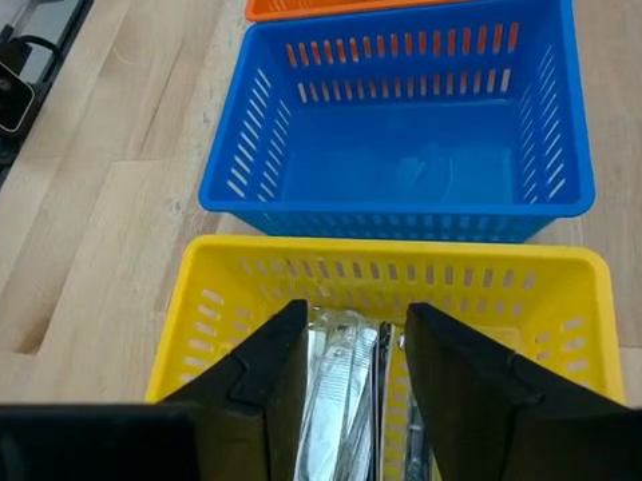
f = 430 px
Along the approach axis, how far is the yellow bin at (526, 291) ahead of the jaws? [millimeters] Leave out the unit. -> 50
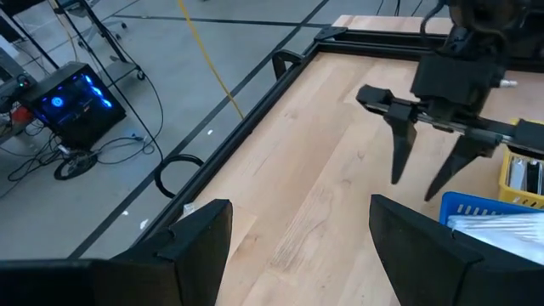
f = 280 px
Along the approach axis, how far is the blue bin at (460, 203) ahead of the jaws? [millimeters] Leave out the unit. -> 156
